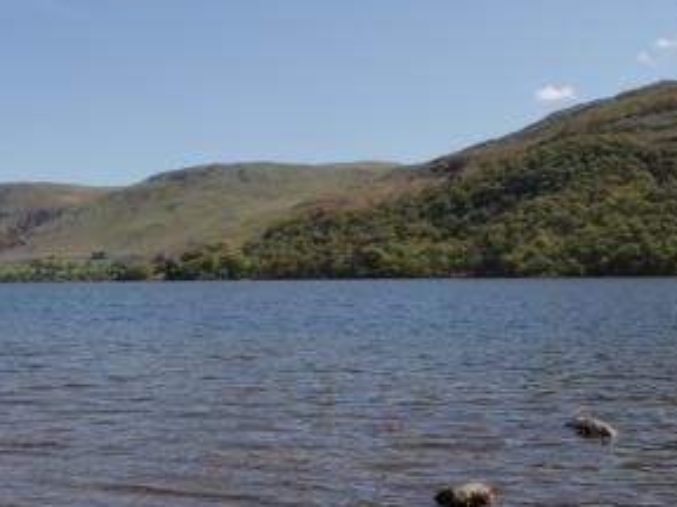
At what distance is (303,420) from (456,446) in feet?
24.9

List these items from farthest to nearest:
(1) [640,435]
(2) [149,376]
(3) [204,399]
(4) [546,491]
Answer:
(2) [149,376]
(3) [204,399]
(1) [640,435]
(4) [546,491]

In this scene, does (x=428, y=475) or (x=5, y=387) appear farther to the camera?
(x=5, y=387)

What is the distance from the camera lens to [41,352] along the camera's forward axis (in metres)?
78.4

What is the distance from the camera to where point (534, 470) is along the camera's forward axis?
102ft

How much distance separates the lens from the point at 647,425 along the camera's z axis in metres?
39.7

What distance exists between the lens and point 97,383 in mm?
55625

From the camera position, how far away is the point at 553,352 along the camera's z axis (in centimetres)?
6990

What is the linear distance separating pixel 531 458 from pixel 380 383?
70.6 feet

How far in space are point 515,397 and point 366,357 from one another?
871 inches

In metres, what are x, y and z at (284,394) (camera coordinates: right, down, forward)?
(-2.52, 6.29, 49.20)

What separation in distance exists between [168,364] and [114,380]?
966 centimetres

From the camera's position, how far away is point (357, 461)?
32.3 m

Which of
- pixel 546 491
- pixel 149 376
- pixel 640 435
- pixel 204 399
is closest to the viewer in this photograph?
pixel 546 491

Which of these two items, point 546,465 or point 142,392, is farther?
point 142,392

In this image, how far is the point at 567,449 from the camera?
113 feet

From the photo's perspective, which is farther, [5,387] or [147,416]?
[5,387]

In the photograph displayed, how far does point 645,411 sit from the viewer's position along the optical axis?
4330 centimetres

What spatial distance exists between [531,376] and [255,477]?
96.8ft

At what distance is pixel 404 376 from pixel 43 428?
2308 centimetres

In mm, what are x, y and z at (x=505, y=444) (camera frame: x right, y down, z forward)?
(5244, 5987, 35511)

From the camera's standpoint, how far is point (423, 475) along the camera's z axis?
30.1m

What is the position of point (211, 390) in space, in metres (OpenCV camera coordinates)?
(-6.10, 6.40, 51.41)
